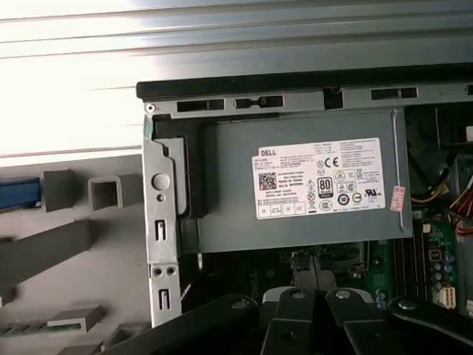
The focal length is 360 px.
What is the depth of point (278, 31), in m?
0.377
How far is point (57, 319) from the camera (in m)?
0.336
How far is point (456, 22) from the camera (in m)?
0.382
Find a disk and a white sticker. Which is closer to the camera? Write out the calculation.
Disk: at (16, 191), depth: about 29.6 cm
White sticker: at (329, 180), depth: about 21.7 cm
Comparison: 21.7 < 29.6
Answer: white sticker
